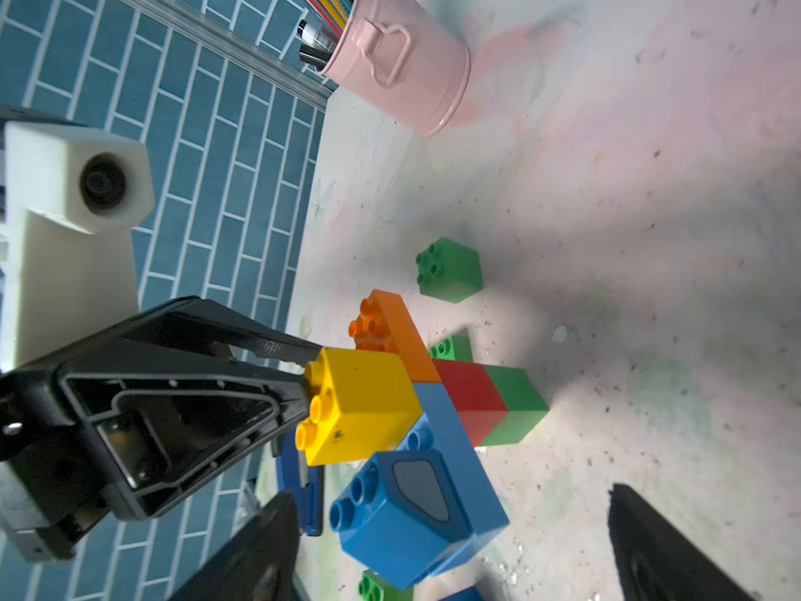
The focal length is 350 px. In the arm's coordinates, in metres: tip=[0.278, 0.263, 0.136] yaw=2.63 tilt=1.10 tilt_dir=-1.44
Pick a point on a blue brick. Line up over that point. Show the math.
Blue brick: pixel (403, 519)
Spot straight below the gripper: (644, 473)
Gap right in the picture ≈ -0.024 m
Gap up in the picture ≈ -0.008 m
Picture right, in the arm's axes = (cos(yaw), sin(yaw)) = (cos(2.63), sin(2.63)) = (-0.872, 0.490)
Picture up, in the arm's axes = (-sin(yaw), cos(yaw)) = (-0.490, -0.872)
Move = gap right × picture right + gap up × picture up = -0.024 × (-0.872, 0.490) + (-0.008) × (-0.490, -0.872) = (0.025, -0.005) m
New position = tip + move = (0.278, 0.263) + (0.025, -0.005) = (0.303, 0.258) m
Length of the move = √(0.025² + (-0.005)²) = 0.025 m
Lined up already (within 0.02 m)? 0.025 ≥ 0.02, so no
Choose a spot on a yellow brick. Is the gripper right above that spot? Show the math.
Yellow brick: pixel (362, 407)
Spot straight below the gripper: (644, 473)
Gap right in the picture ≈ -0.046 m
Gap up in the picture ≈ 0.025 m
Picture right, in the arm's axes = (cos(yaw), sin(yaw)) = (cos(2.63), sin(2.63)) = (-0.872, 0.490)
Picture up, in the arm's axes = (-sin(yaw), cos(yaw)) = (-0.490, -0.872)
Move = gap right × picture right + gap up × picture up = -0.046 × (-0.872, 0.490) + 0.025 × (-0.490, -0.872) = (0.028, -0.044) m
New position = tip + move = (0.278, 0.263) + (0.028, -0.044) = (0.306, 0.219) m
Length of the move = √(0.028² + (-0.044)²) = 0.052 m
Lined up (within 0.02 m)? 0.052 ≥ 0.02, so no
